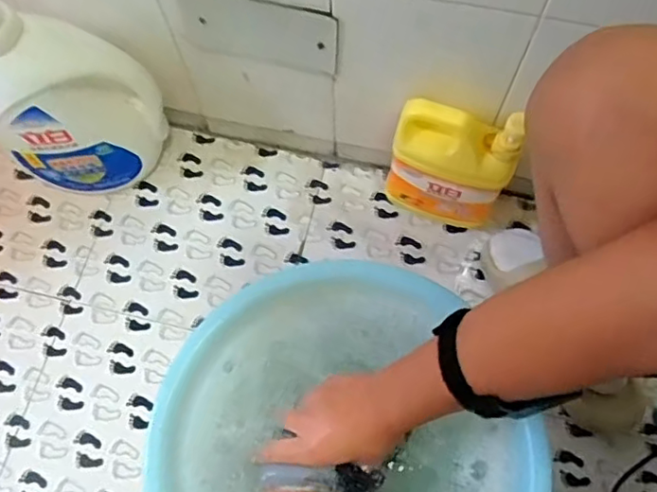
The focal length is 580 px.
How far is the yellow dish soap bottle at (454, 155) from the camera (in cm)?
76.8
